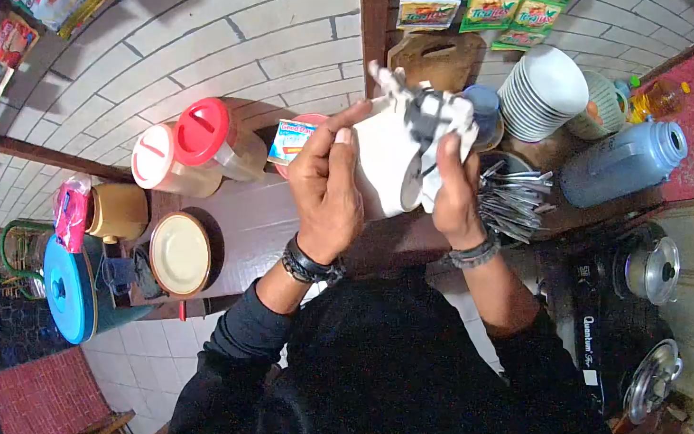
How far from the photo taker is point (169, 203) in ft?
2.307

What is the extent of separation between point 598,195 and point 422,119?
631 mm

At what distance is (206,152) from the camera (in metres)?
0.461

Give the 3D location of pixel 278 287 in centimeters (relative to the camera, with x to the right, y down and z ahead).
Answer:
(-7.4, 7.3, 29.9)

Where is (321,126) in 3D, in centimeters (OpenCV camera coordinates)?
(-2.4, -8.1, 25.3)

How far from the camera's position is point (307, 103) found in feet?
1.961

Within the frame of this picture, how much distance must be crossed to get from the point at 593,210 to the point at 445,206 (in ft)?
2.058

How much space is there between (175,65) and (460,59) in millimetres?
488

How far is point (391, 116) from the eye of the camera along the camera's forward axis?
27.3 cm

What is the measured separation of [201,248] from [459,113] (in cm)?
61.2

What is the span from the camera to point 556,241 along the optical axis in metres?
0.652

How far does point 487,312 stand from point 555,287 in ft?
1.865

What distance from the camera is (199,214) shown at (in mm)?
639

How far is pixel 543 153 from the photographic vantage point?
597 millimetres

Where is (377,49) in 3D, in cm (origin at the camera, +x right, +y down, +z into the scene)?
(4.0, -26.3, 40.3)

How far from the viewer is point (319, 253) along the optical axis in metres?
0.277

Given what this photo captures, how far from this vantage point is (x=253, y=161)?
67.6 cm
